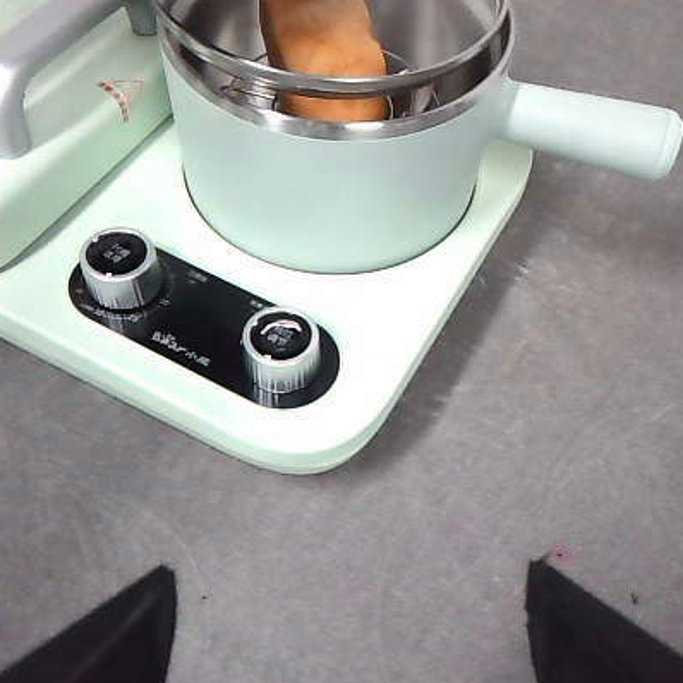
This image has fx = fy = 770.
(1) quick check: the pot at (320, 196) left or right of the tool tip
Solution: Left.
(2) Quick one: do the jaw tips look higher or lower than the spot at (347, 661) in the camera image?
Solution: Higher.
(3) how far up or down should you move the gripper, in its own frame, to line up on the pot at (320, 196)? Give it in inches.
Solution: Up by 1.4 in.
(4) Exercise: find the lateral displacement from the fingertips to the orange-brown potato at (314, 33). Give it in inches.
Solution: Left by 0.6 in.
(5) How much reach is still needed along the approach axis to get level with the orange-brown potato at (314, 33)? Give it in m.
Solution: 0.268 m.
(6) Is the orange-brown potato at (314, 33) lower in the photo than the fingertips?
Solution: No.
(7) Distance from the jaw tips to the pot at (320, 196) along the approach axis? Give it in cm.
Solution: 23.6 cm.
